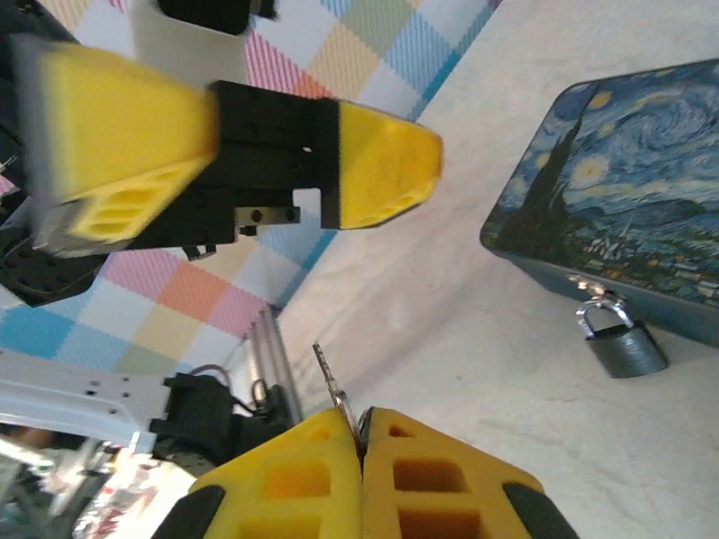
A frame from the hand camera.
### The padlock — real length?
Somewhere around 0.049 m.

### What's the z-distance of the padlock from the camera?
That's 0.242 m.

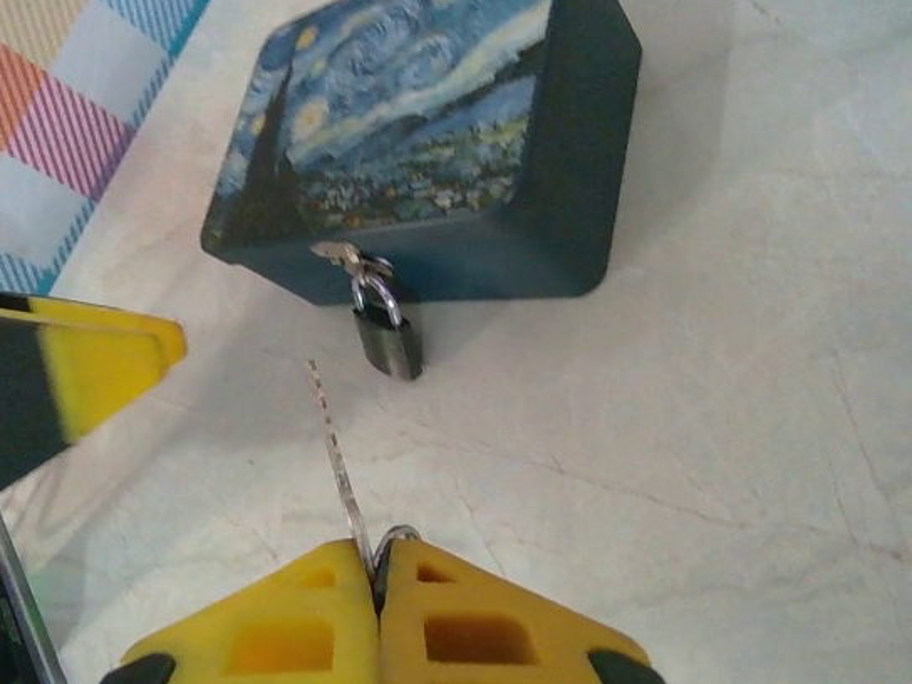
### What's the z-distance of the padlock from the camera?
That's 0.279 m.

